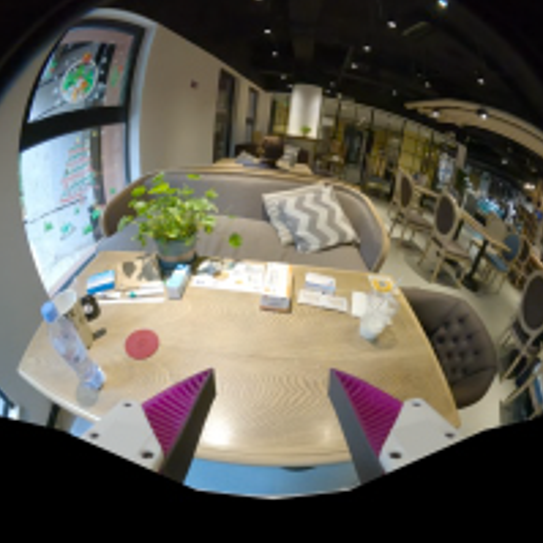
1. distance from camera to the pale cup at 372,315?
~21.8 inches
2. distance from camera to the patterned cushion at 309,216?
~54.7 inches
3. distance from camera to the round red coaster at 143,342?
~19.0 inches
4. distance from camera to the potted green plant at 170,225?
~24.4 inches
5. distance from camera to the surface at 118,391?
~14.4 inches
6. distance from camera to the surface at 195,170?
~60.7 inches
